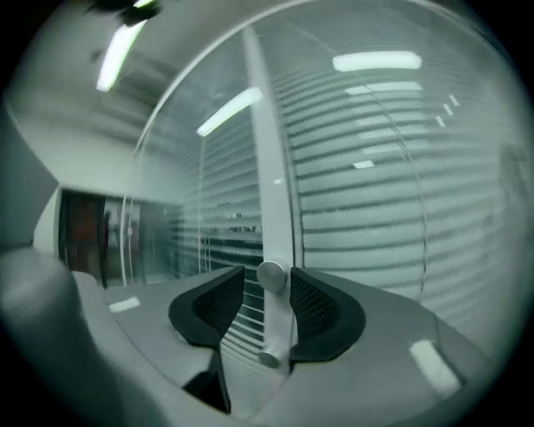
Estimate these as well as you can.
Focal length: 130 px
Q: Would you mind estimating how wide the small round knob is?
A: 0.031 m.
